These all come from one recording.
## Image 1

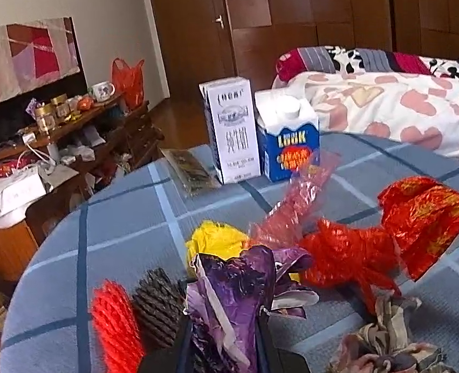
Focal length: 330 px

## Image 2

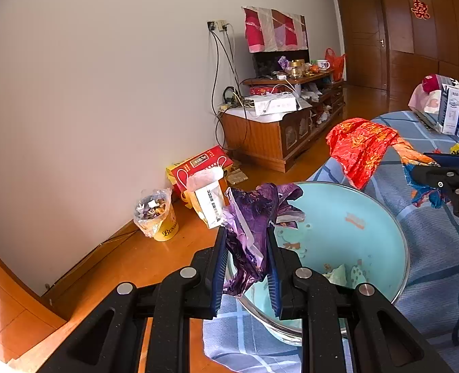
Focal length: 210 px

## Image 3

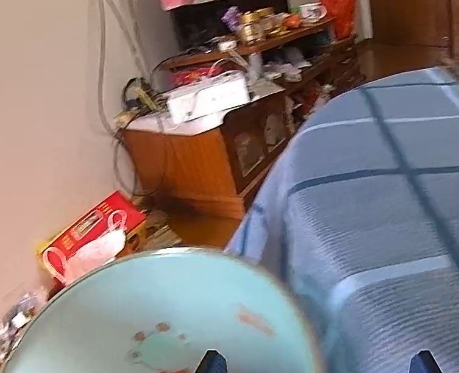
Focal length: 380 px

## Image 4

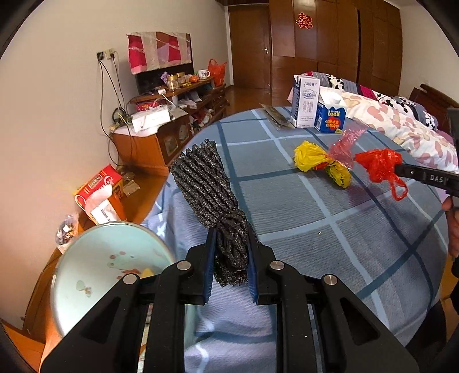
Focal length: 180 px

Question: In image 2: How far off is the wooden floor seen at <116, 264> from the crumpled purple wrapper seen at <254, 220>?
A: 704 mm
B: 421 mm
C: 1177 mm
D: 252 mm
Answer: C

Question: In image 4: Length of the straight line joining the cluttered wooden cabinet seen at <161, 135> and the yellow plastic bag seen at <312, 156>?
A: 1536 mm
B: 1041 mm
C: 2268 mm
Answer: B

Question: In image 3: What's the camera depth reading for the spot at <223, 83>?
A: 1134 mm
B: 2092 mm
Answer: A

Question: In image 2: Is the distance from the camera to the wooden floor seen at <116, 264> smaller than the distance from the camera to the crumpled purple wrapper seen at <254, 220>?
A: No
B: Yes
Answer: A

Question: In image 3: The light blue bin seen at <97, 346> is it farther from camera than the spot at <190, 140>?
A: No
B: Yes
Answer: A

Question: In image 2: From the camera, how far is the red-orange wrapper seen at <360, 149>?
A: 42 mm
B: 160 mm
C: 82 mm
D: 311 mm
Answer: B

